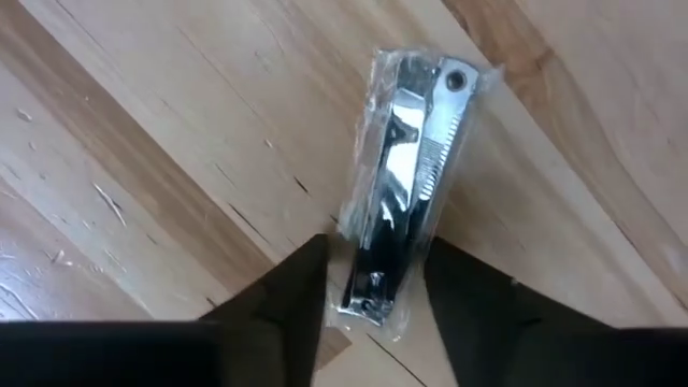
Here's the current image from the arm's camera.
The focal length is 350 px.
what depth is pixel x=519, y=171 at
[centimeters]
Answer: Maybe 9.6 cm.
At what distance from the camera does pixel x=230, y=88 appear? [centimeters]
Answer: It's about 9.1 cm away.
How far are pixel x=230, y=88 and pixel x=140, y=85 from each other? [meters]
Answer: That's roughly 0.024 m.
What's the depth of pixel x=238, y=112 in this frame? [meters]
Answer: That's 0.092 m.
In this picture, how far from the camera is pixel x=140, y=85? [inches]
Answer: The depth is 3.6 in.
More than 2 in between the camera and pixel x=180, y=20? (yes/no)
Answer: Yes
